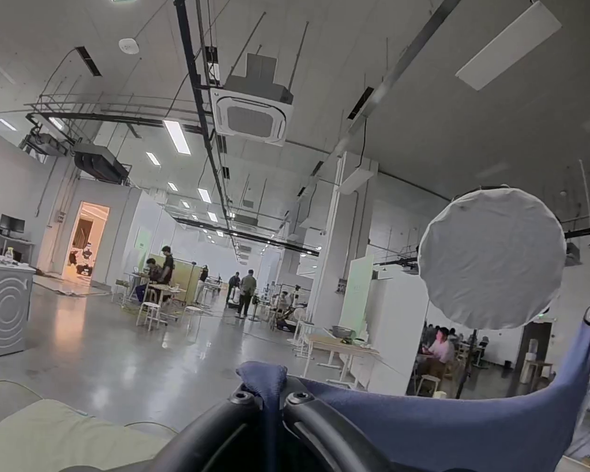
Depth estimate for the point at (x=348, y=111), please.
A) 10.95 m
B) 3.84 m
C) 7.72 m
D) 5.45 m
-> D)
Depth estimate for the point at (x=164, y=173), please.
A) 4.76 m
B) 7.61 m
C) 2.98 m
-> B)
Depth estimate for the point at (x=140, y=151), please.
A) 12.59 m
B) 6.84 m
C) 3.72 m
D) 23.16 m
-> B)
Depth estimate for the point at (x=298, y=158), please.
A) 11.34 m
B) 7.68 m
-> B)
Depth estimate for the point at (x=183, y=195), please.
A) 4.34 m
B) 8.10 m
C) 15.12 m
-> B)
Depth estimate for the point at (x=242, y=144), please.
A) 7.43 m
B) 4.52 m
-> A)
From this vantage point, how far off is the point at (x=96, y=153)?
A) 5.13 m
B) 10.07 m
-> A)
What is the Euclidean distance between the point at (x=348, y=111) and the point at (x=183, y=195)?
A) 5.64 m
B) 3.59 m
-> A)
